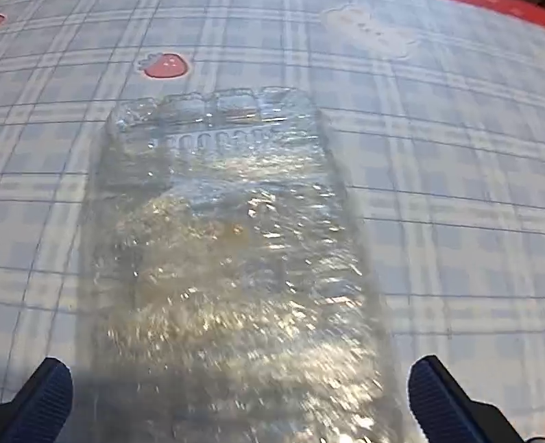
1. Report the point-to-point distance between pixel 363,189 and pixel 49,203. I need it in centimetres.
Roughly 14.2 cm.
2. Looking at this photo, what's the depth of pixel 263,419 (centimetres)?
Roughly 13.0 cm.
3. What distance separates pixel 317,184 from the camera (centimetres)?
Roughly 18.6 cm.
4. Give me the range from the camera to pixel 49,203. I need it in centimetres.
Roughly 17.1 cm.
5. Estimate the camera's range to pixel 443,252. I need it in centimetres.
Roughly 17.3 cm.
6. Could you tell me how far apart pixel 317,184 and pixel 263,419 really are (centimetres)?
Roughly 10.2 cm.
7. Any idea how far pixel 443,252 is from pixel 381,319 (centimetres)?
Roughly 4.4 cm.
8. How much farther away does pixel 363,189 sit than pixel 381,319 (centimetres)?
Roughly 3.2 cm.
